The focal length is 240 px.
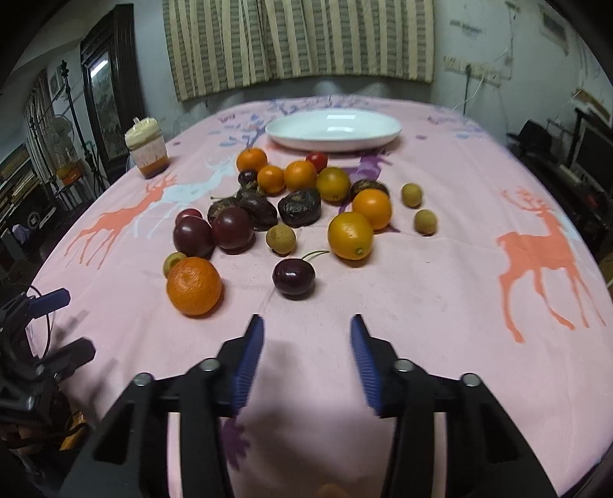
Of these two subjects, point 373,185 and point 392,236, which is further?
point 373,185

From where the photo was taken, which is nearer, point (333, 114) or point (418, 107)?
point (333, 114)

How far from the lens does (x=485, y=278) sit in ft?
0.520

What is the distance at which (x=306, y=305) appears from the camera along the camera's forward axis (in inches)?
6.38

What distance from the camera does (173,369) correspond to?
0.128 meters

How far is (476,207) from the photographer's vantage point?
22.4cm

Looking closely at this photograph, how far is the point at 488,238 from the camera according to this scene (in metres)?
0.189

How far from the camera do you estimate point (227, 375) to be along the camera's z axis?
7.3cm

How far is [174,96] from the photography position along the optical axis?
1087 mm

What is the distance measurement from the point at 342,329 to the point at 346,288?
0.034 metres

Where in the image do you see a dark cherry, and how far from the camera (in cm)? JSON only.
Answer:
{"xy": [294, 278], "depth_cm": 15.8}

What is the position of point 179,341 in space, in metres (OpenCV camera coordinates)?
(-0.093, 0.059, 0.146)

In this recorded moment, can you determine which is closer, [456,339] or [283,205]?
[456,339]

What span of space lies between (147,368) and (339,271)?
163 millimetres

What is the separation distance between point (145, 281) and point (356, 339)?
20.4 centimetres

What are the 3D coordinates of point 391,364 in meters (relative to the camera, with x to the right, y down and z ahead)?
(0.032, 0.039, 0.080)

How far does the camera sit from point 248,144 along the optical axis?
42.8cm

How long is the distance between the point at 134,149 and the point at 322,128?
0.398m
